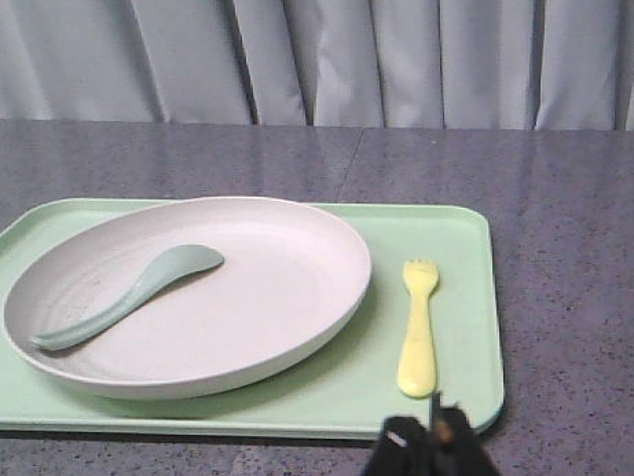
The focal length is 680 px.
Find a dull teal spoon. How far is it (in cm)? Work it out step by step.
Position in the image: (131, 297)
Opposite edges: (35, 347), (210, 248)
Size in the image = √((210 - 35)² + (347 - 248)²) = 201 px
Real size ≈ 13.2 cm
Depth = focal length · real size / size in the image = 680 · 13.2 / 201 = 44.7 cm
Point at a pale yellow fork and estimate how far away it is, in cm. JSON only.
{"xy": [418, 329], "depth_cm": 42.6}
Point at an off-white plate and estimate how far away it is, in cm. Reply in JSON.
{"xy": [186, 289], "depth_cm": 46.3}
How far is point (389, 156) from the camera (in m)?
0.689
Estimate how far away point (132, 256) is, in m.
0.492
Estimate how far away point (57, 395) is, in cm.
38.0
